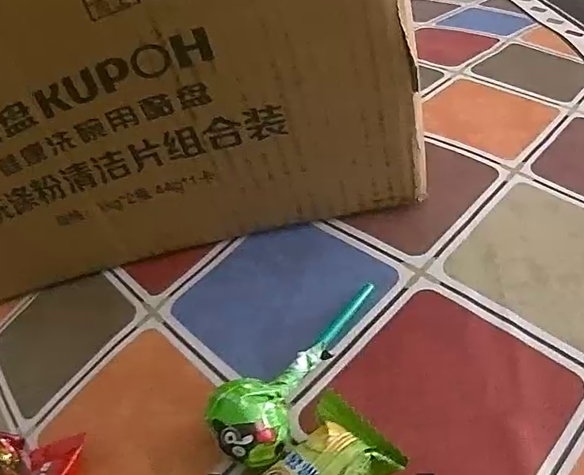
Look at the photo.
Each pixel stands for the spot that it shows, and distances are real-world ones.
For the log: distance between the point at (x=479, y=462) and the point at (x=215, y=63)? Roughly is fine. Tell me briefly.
Estimated: 143mm.
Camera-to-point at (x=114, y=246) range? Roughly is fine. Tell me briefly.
Its depth is about 206mm.
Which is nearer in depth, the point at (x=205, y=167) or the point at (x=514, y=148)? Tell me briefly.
That's the point at (x=205, y=167).
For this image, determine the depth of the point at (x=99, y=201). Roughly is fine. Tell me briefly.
187mm from the camera.
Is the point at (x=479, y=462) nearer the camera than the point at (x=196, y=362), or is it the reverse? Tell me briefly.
The nearer one is the point at (x=479, y=462).
